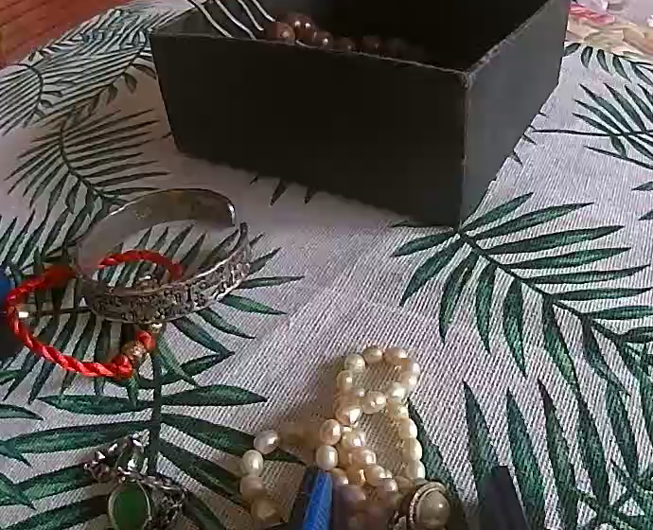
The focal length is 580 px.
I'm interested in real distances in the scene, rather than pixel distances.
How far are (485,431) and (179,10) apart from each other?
401 millimetres

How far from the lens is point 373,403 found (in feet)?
0.435

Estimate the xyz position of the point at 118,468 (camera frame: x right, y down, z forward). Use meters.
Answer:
(-0.054, 0.049, 0.135)

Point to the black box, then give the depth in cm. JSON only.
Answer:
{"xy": [358, 84], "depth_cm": 16.9}

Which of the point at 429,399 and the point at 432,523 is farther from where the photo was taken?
the point at 429,399

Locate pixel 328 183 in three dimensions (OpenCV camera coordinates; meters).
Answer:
(0.000, -0.029, 0.204)

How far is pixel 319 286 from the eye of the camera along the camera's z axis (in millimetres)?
174

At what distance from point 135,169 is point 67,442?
130mm

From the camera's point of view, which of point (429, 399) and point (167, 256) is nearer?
point (429, 399)

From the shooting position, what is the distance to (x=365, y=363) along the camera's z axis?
0.144m

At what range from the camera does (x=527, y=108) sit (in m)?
0.214

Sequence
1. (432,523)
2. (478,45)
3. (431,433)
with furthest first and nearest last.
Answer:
1. (478,45)
2. (431,433)
3. (432,523)

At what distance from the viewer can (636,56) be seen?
1.003 m

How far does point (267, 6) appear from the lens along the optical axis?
249mm

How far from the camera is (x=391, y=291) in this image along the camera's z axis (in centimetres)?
16.9

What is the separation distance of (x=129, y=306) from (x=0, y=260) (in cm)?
8.7

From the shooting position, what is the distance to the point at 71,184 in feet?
0.784

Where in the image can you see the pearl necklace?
(377, 463)

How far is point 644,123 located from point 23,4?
3.210ft
